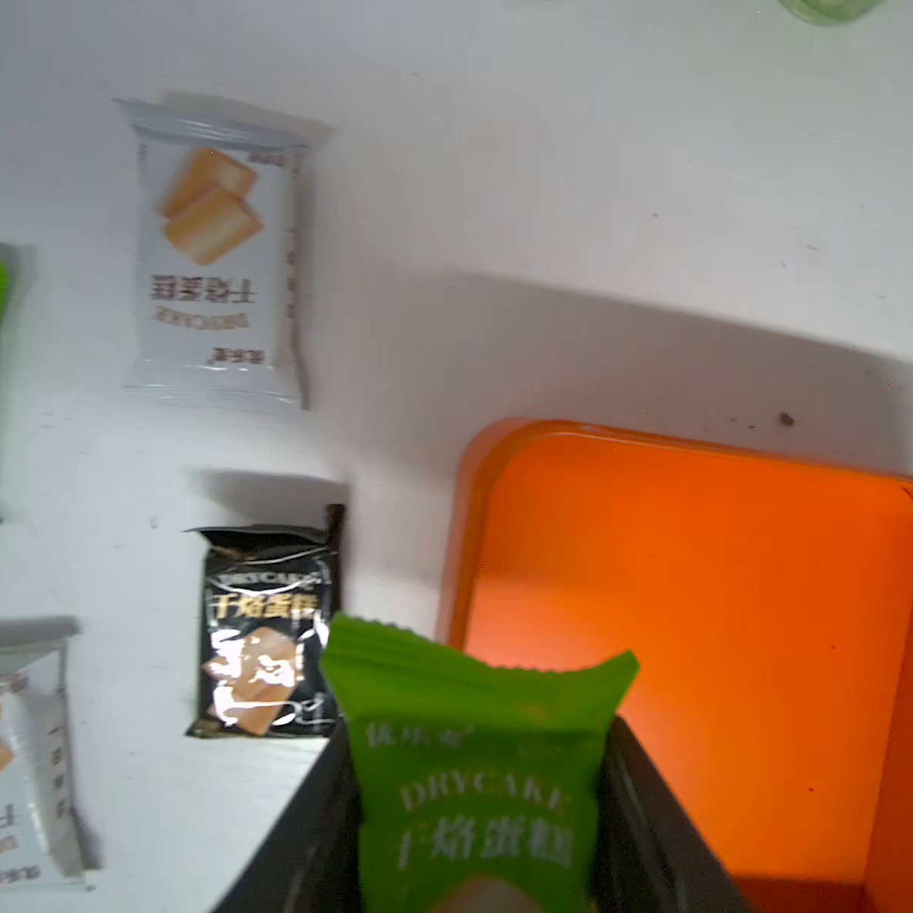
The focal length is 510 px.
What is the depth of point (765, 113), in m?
0.187
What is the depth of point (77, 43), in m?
0.162
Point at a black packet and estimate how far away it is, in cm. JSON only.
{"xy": [271, 568], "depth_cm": 15.8}
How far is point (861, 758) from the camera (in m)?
0.202
